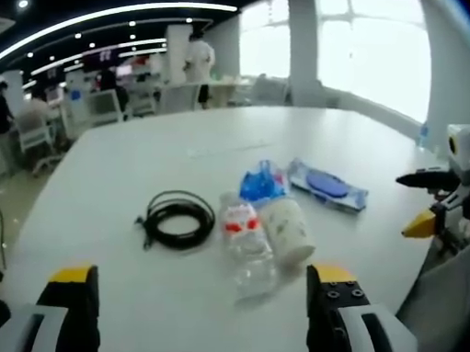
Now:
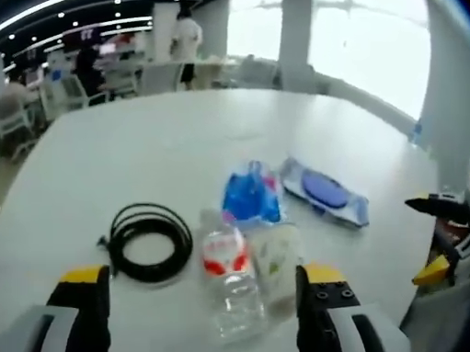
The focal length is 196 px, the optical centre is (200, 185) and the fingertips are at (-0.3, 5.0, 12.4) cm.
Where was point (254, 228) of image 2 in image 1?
[263, 205]
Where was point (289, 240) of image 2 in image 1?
[291, 210]
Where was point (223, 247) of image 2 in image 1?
[239, 213]
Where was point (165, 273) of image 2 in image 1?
[191, 243]
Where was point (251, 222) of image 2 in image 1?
[261, 202]
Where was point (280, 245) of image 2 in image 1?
[283, 214]
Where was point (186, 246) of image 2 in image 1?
[209, 223]
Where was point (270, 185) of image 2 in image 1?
[279, 180]
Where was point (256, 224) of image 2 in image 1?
[265, 203]
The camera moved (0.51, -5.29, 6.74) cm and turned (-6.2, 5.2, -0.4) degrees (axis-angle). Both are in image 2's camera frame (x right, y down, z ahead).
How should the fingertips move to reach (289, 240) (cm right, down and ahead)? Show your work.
Match in image 1: (291, 210)
Lens distortion: too large to triangulate
Depth by eye: about 18.7 cm
Right of the camera: about 9.4 cm
Down from the camera: about 5.9 cm
From the fingertips = (right, down, depth) - fingertips = (9.4, 5.9, 18.7) - (-0.3, 5.0, 12.4) = (9.7, 0.9, 6.3) cm
Would the fingertips close on that exact spot? no
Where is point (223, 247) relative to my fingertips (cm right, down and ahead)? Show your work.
Match in image 1: (239, 213)
Lens distortion: small
With the camera's turn undone = (239, 213) rotated by (6.2, -5.2, 0.4) degrees = (220, 192)
Disparity in y = 192 - 247 = -55 px
Pixels from centre = 192 - 185 = 7 px
Depth = (focal length * move down - pixels from centre * move ahead) / disparity = (196 * (-5.29) - 7 * 6.74) / (-55) = (-1036.84 - 47.18) / (-55) = -1084.02 / (-55) = 19.7 cm
Right of the camera: about 2.4 cm
Down from the camera: about 6.6 cm
From the fingertips = (right, down, depth) - fingertips = (2.4, 6.6, 19.7) - (-0.3, 5.0, 12.4) = (2.7, 1.6, 7.3) cm
Would the fingertips close on that exact spot? no
